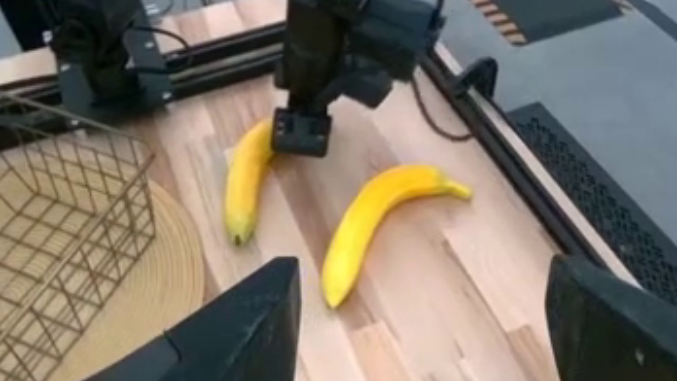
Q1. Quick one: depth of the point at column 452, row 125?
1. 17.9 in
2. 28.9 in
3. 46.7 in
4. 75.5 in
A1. 2

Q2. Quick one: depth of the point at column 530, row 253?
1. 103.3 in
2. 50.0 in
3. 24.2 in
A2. 3

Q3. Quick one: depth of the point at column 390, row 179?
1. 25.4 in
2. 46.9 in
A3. 1

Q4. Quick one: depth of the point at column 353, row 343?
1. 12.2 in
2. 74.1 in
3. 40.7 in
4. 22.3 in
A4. 4

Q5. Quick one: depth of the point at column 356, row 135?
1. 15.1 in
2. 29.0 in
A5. 2

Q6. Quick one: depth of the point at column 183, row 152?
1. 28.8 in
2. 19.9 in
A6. 1

